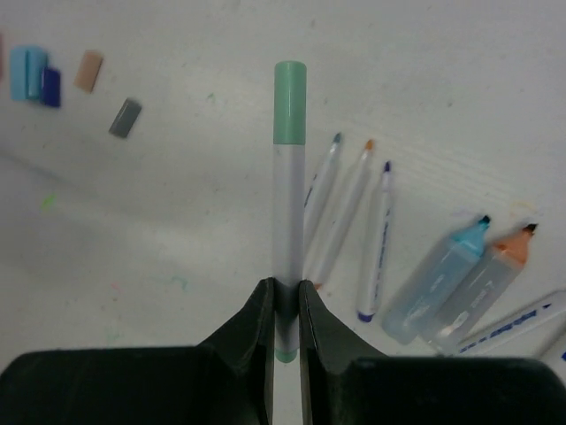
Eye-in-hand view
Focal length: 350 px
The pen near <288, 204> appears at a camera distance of 13 centimetres.
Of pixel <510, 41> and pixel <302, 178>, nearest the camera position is pixel <302, 178>.
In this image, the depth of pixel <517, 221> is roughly 22 centimetres.
